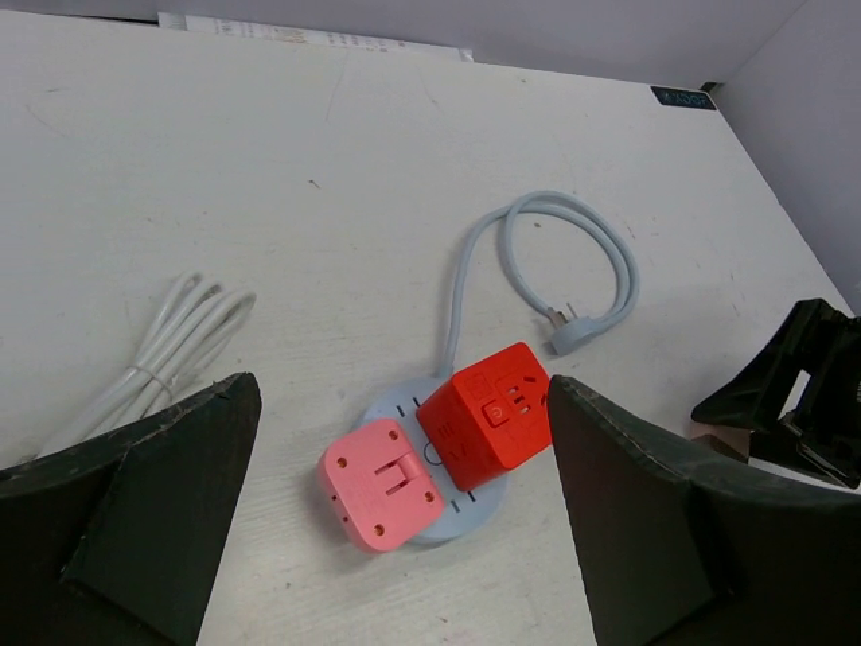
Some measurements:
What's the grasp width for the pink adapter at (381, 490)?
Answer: Around 5.6 centimetres across.
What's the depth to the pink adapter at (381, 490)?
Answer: The camera is 28.6 centimetres from the pink adapter at (381, 490).
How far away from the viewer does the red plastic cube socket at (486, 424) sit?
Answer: Its depth is about 28.1 centimetres.
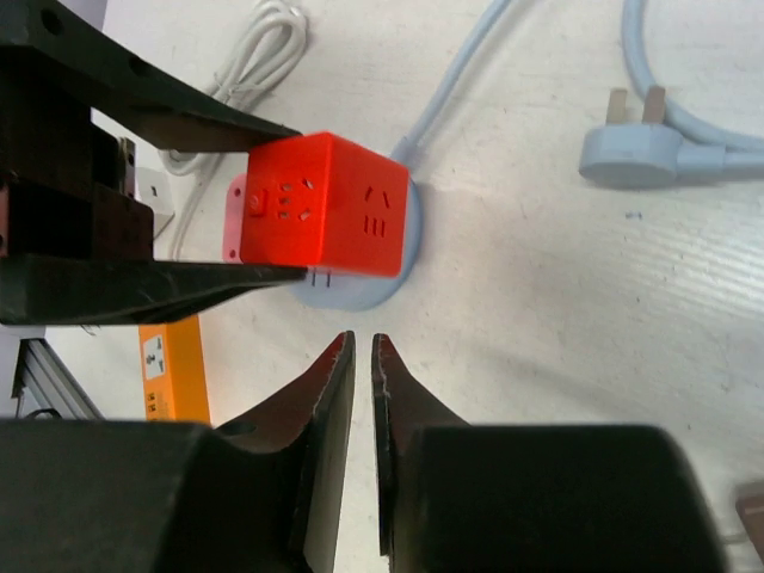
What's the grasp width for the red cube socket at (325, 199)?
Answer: Around 5.6 centimetres across.
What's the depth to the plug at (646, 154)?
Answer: The camera is 17.2 centimetres from the plug at (646, 154).
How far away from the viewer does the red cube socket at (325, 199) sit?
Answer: Its depth is about 19.7 centimetres.
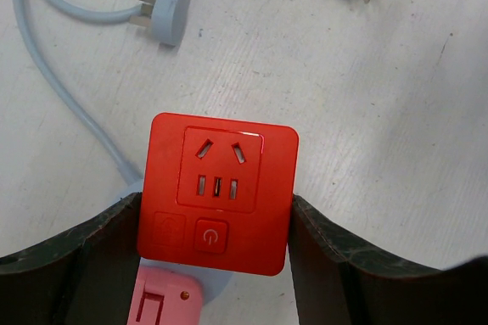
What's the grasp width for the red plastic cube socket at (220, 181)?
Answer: Around 5.7 centimetres across.
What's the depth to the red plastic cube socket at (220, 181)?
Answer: The camera is 13.0 centimetres from the red plastic cube socket at (220, 181).
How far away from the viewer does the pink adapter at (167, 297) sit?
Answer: Its depth is about 21.6 centimetres.
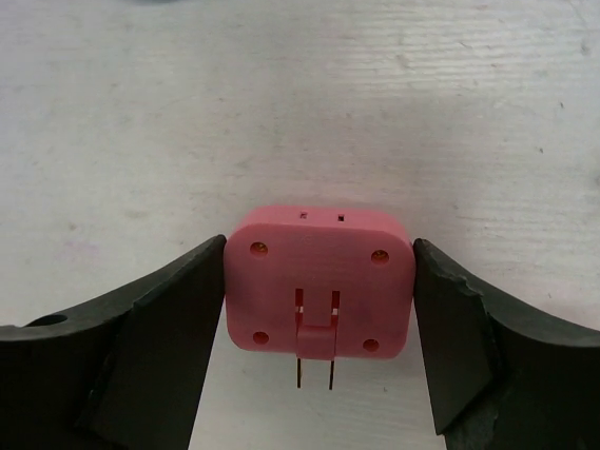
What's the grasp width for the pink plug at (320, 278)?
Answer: Around 6.4 centimetres across.
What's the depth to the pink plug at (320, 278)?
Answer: The camera is 13.9 centimetres from the pink plug at (320, 278).
